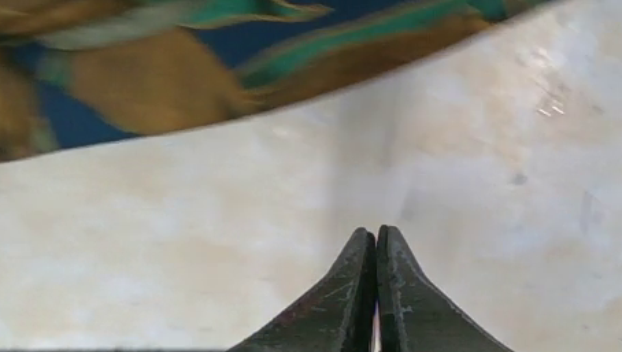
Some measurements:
Prompt: Next: pixel x=30, y=255 or pixel x=443, y=154, which is closer to the camera?
Response: Pixel x=443, y=154.

Prompt: Pixel x=326, y=306 from pixel x=610, y=166, distance? Measure in centimeters. Round it.
Response: Approximately 10 centimeters.

Prompt: What depth does the camera see pixel x=95, y=188 at? Measure in centimeters. Round it.
Response: Approximately 18 centimeters.

Prompt: Estimate how far from the lens pixel x=21, y=308 is. Measure in centimeters. Round it.
Response: Approximately 19 centimeters.

